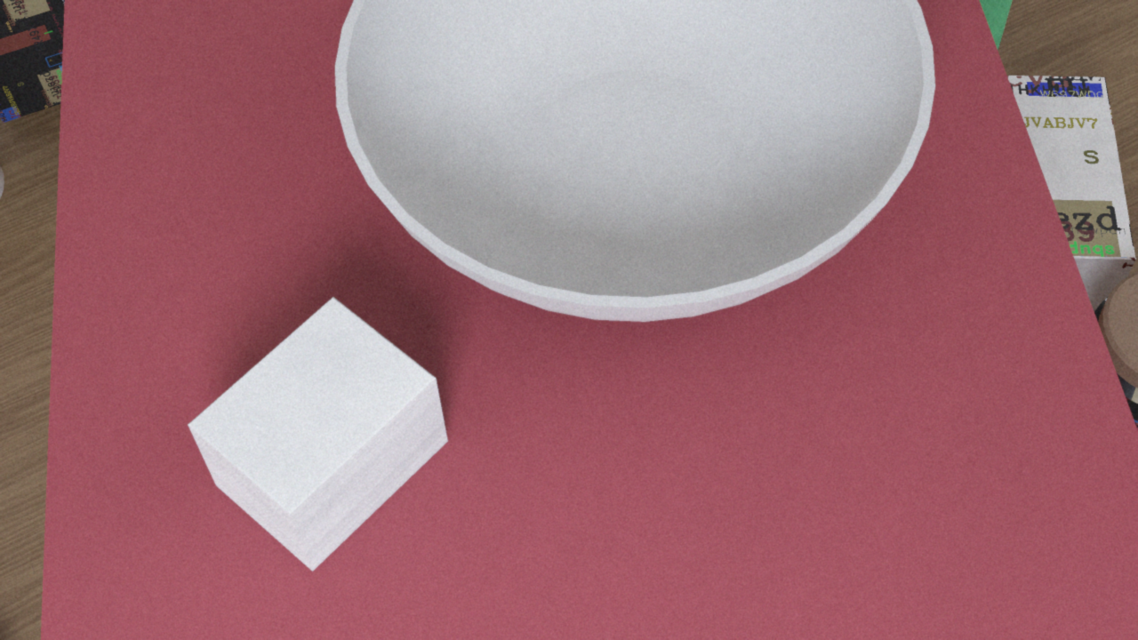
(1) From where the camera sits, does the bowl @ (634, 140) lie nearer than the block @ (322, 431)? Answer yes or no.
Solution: no
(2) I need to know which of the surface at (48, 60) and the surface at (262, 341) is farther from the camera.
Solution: The surface at (48, 60), by depth.
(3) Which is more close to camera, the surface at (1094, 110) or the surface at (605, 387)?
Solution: The surface at (605, 387), by the look of it.
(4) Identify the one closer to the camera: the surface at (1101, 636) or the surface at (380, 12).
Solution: The surface at (1101, 636) sits closer.
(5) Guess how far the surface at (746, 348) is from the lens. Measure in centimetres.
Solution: The surface at (746, 348) sits about 44.2 centimetres away.
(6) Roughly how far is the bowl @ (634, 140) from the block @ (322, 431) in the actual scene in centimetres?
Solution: Just about 13.8 centimetres.
